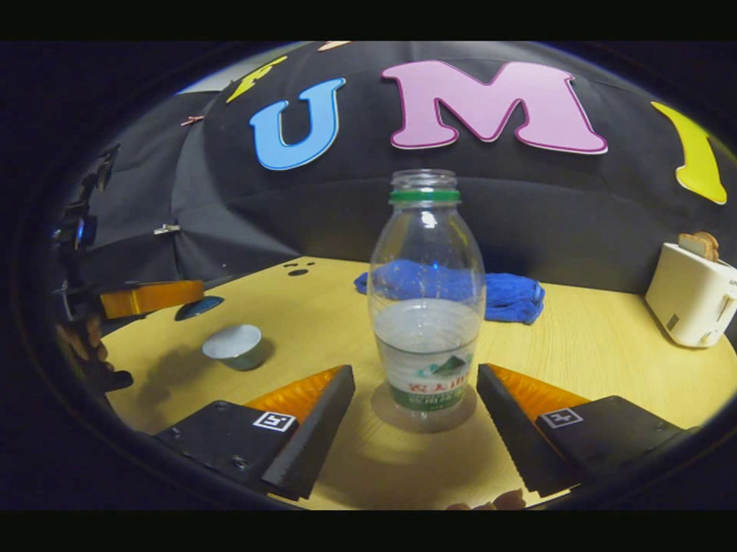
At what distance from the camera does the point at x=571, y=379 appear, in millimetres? around 146 millimetres
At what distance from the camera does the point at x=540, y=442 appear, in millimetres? around 41 millimetres
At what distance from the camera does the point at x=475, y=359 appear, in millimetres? around 227 millimetres
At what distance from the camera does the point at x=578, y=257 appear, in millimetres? around 321 millimetres
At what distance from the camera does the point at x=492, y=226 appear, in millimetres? around 394 millimetres
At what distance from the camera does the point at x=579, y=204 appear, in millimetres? around 260 millimetres
